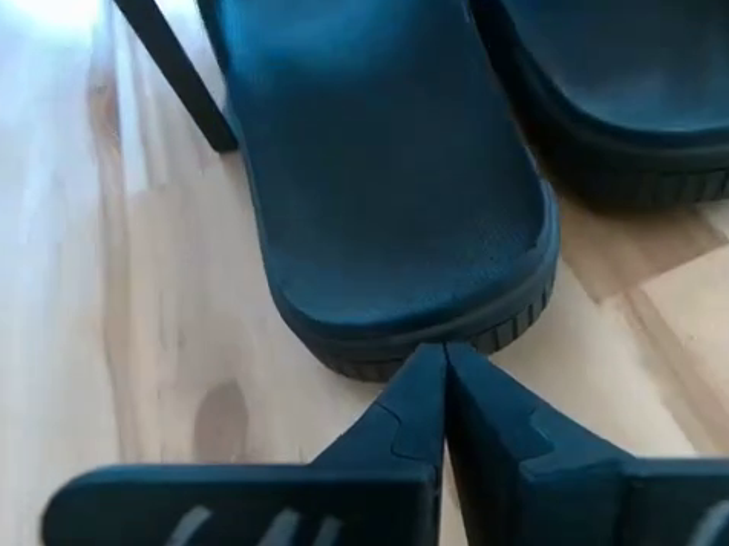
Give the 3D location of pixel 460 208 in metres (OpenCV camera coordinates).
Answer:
(0.025, -0.017, 0.130)

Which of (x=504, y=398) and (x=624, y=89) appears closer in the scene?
(x=504, y=398)

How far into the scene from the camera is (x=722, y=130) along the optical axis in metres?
0.124

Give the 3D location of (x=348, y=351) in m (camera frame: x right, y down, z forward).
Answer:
(-0.004, 0.019, 0.124)

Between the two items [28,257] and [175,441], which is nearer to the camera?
[175,441]

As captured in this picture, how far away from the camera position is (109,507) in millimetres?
37

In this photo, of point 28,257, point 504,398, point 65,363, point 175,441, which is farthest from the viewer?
point 28,257

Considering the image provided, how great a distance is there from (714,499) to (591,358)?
10.1cm

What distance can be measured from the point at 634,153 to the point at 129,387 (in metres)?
0.163

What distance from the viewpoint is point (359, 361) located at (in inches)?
4.98

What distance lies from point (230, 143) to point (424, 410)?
162 mm

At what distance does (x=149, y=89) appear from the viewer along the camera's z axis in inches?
9.67

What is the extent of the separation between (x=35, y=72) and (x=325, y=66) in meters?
0.204

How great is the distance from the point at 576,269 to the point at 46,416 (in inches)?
6.60

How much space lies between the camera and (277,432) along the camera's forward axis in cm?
13.8

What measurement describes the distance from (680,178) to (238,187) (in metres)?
0.149

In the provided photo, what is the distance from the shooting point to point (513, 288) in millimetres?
117

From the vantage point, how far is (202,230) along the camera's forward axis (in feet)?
0.611

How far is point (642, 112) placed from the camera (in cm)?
13.5

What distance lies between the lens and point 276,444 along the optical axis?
0.136 meters

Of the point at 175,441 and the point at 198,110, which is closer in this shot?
the point at 175,441

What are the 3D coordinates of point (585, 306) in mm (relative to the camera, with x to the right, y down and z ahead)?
(62, 9, 135)

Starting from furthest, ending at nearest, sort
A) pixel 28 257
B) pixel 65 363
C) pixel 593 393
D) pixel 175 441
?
pixel 28 257
pixel 65 363
pixel 175 441
pixel 593 393
